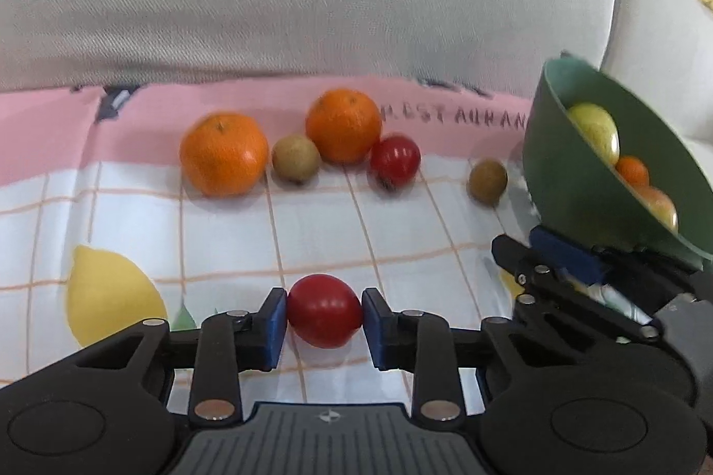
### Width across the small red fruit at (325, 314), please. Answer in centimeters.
around 2.9 cm

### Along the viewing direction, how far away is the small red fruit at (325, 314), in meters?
around 0.133 m

